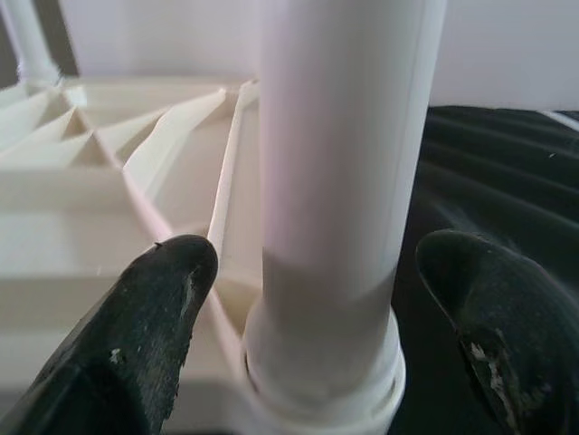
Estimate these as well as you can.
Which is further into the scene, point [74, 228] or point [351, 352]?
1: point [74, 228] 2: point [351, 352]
1

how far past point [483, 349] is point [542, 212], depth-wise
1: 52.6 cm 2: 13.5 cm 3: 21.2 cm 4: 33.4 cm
3

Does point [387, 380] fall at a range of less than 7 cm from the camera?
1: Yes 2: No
2

